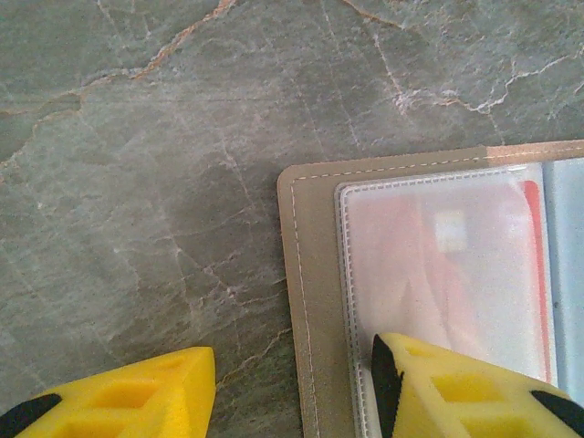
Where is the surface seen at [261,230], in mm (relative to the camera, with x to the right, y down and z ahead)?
(-7, 3, 95)

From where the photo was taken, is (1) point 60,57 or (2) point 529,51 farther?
(2) point 529,51

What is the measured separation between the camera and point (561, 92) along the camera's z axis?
109mm

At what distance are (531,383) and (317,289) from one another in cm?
5.0

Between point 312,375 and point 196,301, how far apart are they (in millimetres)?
38

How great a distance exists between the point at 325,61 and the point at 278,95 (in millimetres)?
16

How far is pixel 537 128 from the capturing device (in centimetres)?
10.8

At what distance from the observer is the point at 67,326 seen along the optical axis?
0.089 metres

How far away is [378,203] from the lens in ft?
0.312

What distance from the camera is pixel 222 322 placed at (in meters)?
0.095

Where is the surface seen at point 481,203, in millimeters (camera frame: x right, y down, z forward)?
(54, -4, 99)

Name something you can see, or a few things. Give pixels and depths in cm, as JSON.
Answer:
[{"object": "card holder", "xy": [315, 275], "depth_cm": 9.7}, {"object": "marbled table", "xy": [138, 182], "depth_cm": 9.0}]

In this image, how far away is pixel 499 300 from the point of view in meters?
0.102

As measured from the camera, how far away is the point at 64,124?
0.086 meters

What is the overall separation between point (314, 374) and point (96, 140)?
8.4cm

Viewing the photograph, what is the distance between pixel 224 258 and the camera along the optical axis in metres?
0.094
